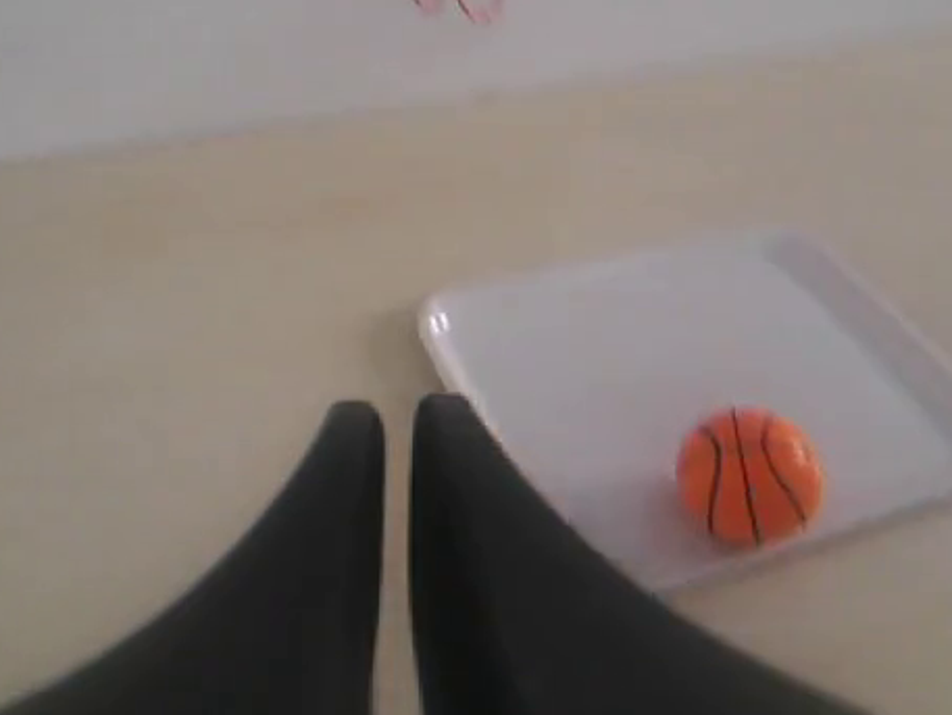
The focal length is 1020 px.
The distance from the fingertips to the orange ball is 35.1 centimetres.
